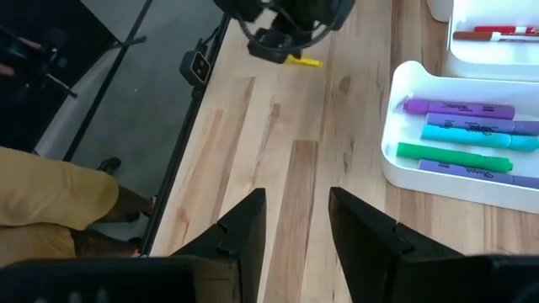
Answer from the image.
Q: in the end effector's frame, how should the end effector translate to align with the red marker at pixel (506, 29)?
Answer:
0.308 metres right, 0.081 metres up
Give the lateral move that would center the gripper on the purple marker at pixel (418, 106).
Answer:
0.177 metres right
If the gripper moves 0.17 metres in the direction it points, is it still short of the red marker at pixel (506, 29), or not?
Answer:
yes
Suppose you drive the end effector forward by 0.4 metres. Would you still come up short of the purple marker at pixel (418, 106)?
Answer:
no
